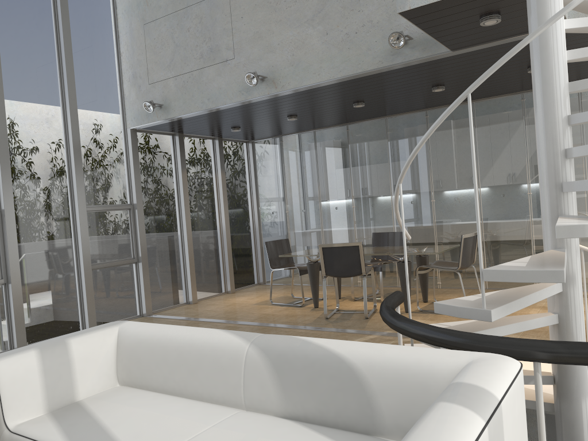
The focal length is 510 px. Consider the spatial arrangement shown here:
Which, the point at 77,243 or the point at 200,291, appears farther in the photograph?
the point at 200,291

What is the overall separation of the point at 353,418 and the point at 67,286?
206 inches

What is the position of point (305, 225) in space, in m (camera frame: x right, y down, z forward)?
(0.21, 0.10, 8.94)

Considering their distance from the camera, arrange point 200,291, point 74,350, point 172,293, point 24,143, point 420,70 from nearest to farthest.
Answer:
point 74,350
point 420,70
point 24,143
point 172,293
point 200,291

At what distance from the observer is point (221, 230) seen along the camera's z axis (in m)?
8.80

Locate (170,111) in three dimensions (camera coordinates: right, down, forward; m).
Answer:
(-1.64, -1.44, 6.74)

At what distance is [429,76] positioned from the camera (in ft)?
18.2

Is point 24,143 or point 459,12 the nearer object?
point 459,12

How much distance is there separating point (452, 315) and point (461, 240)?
3340 mm

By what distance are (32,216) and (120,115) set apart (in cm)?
195

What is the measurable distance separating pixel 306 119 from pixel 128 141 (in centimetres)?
261

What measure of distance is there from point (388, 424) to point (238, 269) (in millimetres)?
7155

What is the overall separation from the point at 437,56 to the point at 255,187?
5252 mm

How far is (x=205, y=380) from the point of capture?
273 cm

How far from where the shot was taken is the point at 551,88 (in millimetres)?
3060

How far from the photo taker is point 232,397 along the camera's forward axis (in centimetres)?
262

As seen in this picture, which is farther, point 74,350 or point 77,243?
point 77,243

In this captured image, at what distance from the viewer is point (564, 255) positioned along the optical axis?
2.75 metres

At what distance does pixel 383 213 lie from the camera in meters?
8.12

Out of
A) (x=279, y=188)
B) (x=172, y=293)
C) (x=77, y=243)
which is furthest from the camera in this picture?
(x=279, y=188)

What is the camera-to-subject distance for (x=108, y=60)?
7.10m

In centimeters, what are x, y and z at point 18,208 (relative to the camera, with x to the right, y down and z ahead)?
(-323, -14, 596)

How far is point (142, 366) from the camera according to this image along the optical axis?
3.01 metres
